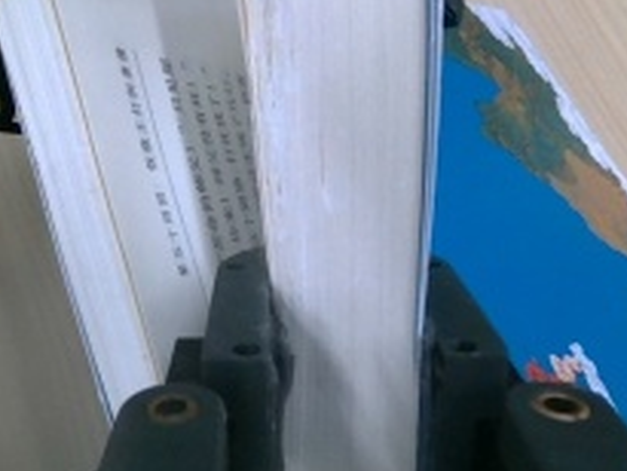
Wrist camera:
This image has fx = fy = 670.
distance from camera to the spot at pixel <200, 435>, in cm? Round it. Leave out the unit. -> 6
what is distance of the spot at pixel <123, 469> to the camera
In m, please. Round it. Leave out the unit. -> 0.06
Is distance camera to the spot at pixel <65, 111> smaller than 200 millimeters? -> yes
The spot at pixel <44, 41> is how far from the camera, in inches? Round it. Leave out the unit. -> 5
